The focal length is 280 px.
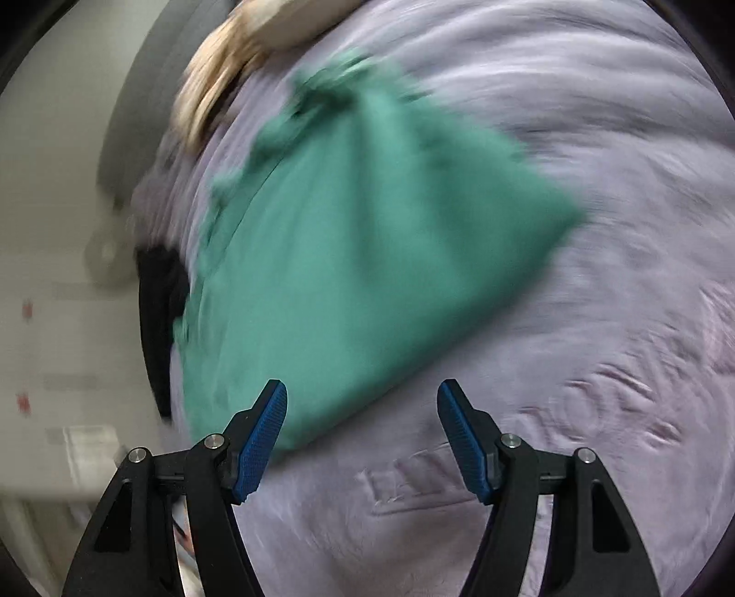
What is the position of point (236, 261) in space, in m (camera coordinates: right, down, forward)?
(-0.140, -0.056, 0.289)

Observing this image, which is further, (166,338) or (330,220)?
(166,338)

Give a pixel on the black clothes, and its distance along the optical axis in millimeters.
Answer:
[161, 317], 524 millimeters

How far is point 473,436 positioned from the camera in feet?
0.254

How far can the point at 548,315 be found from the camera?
0.117m

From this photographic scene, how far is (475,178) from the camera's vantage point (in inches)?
4.88

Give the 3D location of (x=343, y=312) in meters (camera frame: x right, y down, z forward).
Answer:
(-0.012, 0.000, 0.176)

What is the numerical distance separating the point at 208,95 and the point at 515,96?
70.4cm

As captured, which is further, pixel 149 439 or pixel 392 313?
pixel 149 439

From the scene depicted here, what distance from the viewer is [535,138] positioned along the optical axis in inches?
4.57

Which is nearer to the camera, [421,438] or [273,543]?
[421,438]

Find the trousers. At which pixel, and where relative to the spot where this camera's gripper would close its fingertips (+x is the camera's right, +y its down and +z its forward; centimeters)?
[359, 239], offset (-0.3, -8.2, 4.2)

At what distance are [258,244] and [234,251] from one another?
0.060 metres

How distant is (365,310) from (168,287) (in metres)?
0.555

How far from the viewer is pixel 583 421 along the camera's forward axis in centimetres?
9.7

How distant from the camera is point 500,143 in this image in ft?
0.384

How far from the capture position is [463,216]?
130mm

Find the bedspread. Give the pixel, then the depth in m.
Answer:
(597, 368), 0.096 m

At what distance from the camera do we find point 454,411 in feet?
0.305

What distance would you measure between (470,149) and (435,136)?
2.6 centimetres
